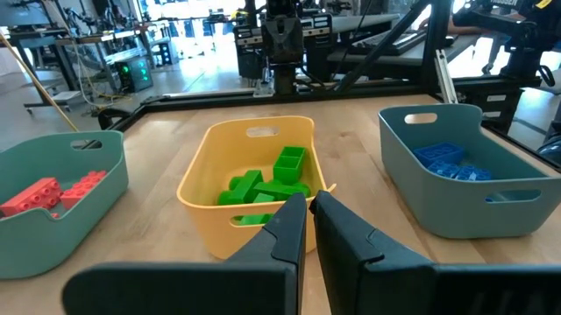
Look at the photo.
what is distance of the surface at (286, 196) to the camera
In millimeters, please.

317 millimeters

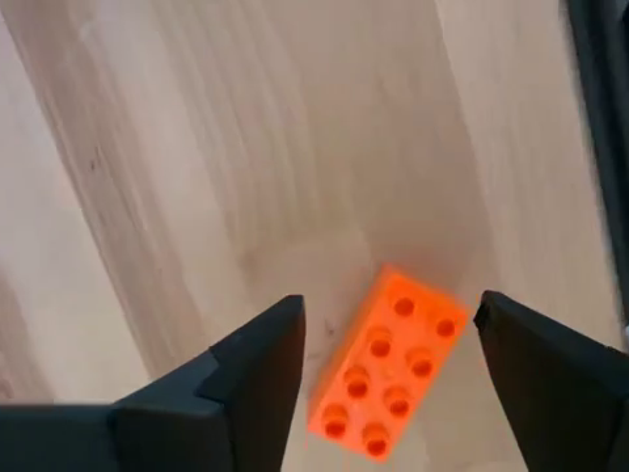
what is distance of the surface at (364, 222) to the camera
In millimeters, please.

157 millimeters

